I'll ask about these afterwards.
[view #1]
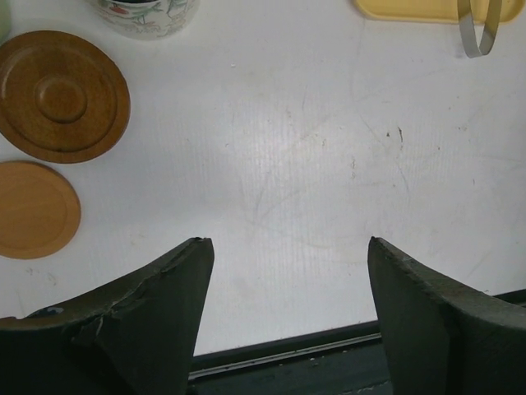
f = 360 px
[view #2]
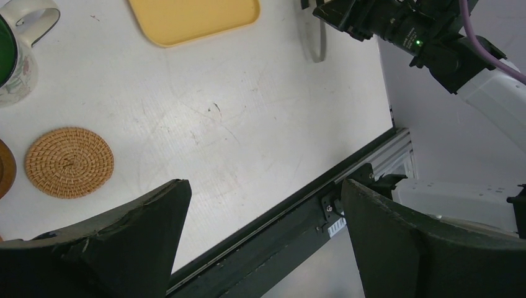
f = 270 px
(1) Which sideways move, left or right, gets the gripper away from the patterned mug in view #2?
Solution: right
